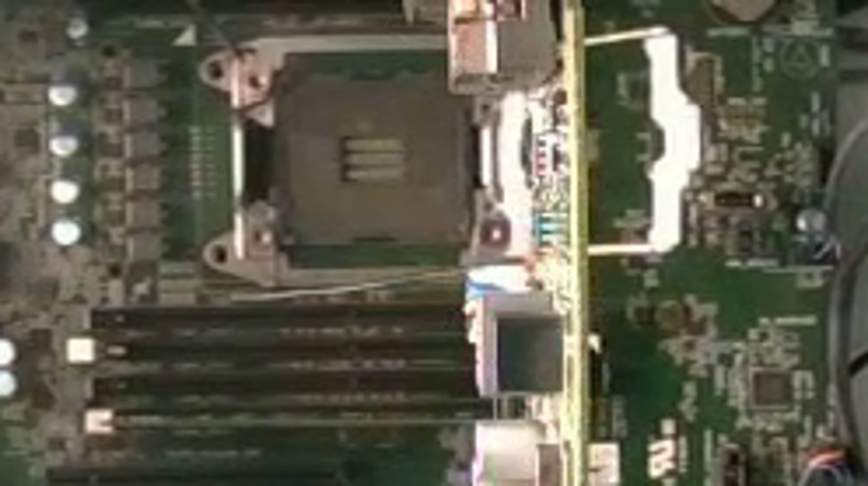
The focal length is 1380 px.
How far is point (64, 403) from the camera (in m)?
0.420
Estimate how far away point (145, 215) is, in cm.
41.3
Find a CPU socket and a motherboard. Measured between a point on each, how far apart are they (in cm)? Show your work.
CPU socket: at (351, 134), depth: about 41.8 cm
Motherboard: at (166, 295), depth: about 42.0 cm
Difference across the image: about 7.5 cm
Depth difference = 42.0 - 41.8 = 0.2 cm
Total distance = sqrt(difference across the image^2 + depth difference^2) = sqrt(7.5^2 + 0.2^2) = 7.5 cm
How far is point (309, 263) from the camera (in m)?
0.420
